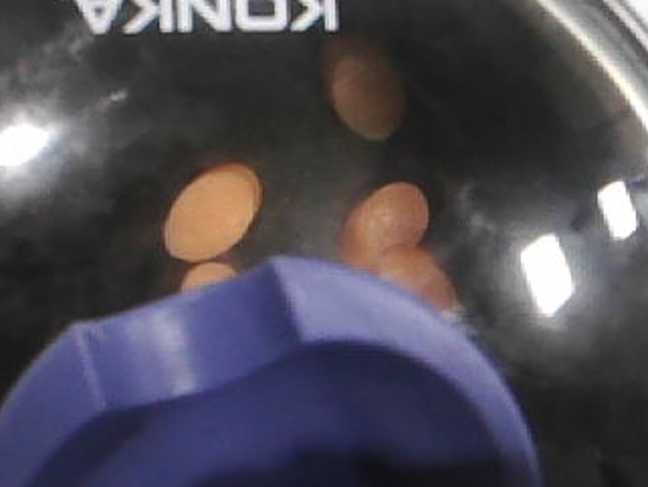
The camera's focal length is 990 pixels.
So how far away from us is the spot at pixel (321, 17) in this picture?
6.0 in.
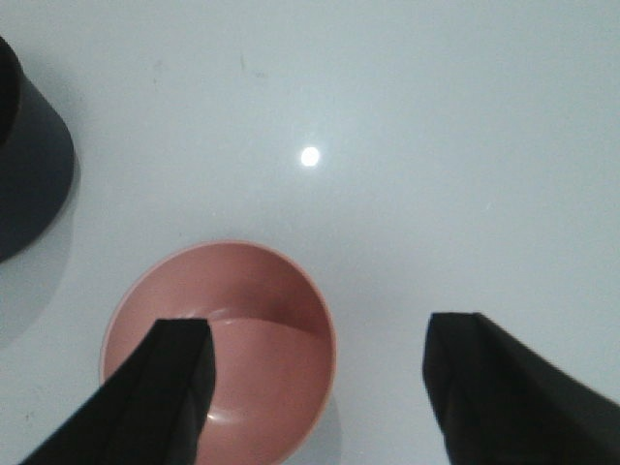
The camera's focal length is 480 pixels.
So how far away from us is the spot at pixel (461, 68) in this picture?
16.6 in.
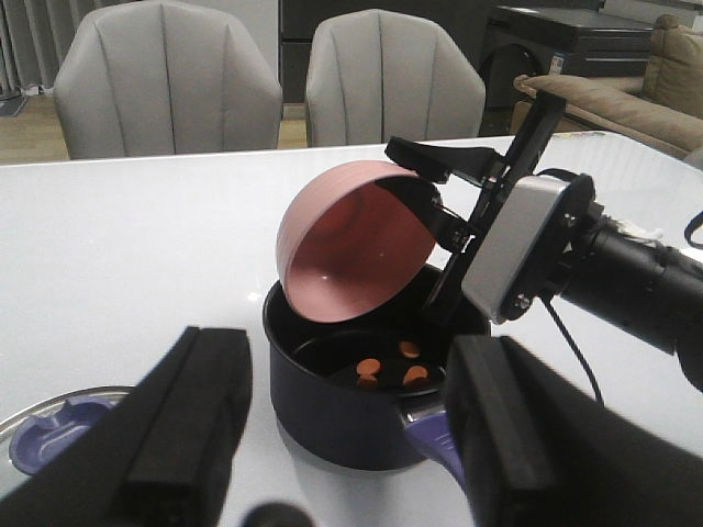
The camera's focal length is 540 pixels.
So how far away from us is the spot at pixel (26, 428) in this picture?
13.1 in.
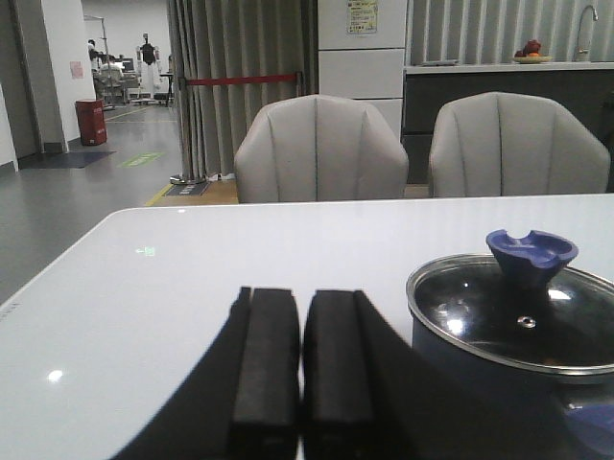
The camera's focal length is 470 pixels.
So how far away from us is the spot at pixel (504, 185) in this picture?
53.3 in.
